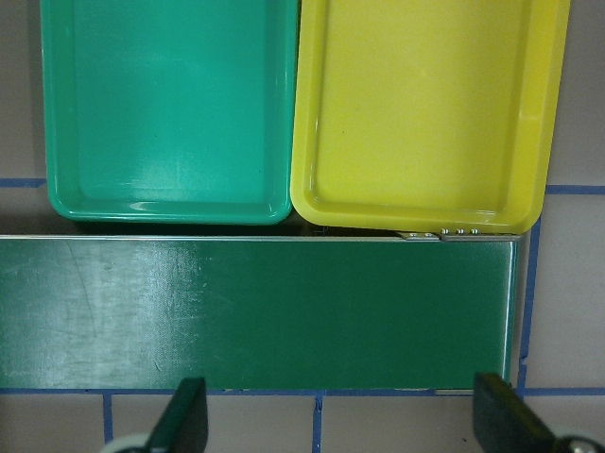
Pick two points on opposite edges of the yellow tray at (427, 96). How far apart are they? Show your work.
Physical span: about 26.0 cm
Opposite edges: (296, 105), (553, 118)
Span in pixels = sqrt((553 - 296)^2 + (118 - 105)^2) = 257 px
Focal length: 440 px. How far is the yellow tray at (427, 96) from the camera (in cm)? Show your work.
Depth = focal length * physical span / span in pixels = 440 * 26.0 / 257 = 44.5 cm
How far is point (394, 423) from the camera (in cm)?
51.7
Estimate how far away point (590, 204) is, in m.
0.49
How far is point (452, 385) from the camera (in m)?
0.44
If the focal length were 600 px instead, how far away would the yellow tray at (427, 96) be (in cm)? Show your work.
Depth = focal length * physical span / span in pixels = 600 * 26.0 / 257 = 60.7 cm
